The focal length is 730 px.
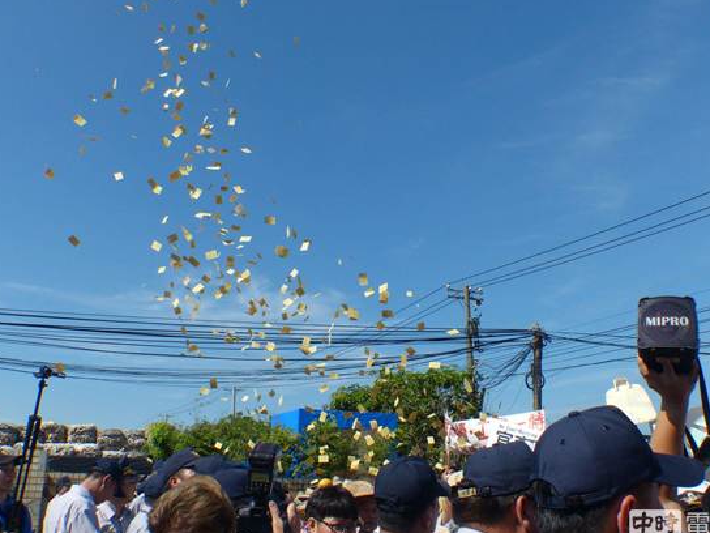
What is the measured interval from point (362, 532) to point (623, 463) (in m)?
4.17

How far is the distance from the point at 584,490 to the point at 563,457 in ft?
0.31

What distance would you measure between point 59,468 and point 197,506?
12628 millimetres

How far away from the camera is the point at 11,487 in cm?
576

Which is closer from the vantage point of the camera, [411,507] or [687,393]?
[687,393]

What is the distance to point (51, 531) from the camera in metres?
6.20

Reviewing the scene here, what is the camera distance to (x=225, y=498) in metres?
2.49

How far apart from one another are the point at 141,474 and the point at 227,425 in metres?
17.2

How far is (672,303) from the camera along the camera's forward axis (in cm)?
205

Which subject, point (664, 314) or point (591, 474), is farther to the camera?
point (664, 314)

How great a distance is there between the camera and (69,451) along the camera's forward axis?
15.9 metres

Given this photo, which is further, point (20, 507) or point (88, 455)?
point (88, 455)

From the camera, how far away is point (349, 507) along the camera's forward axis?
13.8 ft

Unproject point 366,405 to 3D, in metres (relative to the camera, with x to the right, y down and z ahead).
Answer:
(0.55, 6.74, 35.33)

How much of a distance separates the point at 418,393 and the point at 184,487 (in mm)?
28770

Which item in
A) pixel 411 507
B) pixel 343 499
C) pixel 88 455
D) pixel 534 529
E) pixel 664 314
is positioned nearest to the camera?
pixel 664 314

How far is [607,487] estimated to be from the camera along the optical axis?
1.69 meters

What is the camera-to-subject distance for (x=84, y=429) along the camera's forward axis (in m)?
18.3

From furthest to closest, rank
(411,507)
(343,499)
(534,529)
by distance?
(343,499) → (411,507) → (534,529)

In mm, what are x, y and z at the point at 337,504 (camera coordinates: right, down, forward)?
(-100, 1373, 4201)

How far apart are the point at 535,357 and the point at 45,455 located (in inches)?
604

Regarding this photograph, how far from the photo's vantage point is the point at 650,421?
24.8 ft

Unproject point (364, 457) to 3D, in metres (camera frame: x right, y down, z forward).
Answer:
(0.15, 2.95, 11.25)
